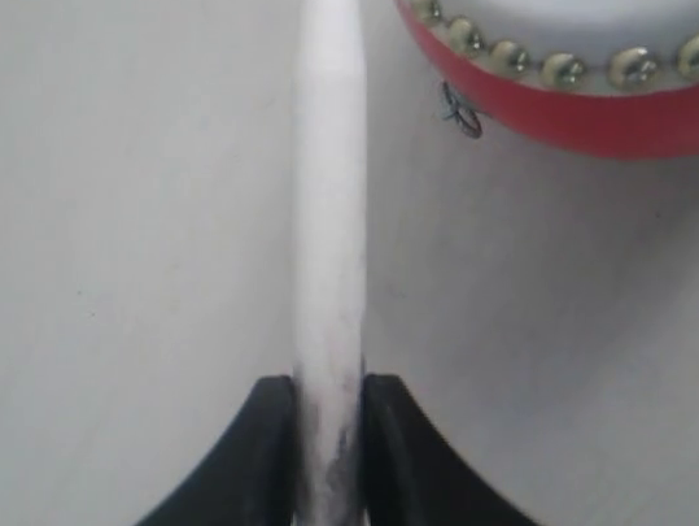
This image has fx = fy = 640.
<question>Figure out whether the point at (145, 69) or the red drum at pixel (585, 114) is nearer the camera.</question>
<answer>red drum at pixel (585, 114)</answer>
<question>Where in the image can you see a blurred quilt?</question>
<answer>not found</answer>
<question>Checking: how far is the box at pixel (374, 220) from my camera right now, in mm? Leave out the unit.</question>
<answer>not in this picture</answer>
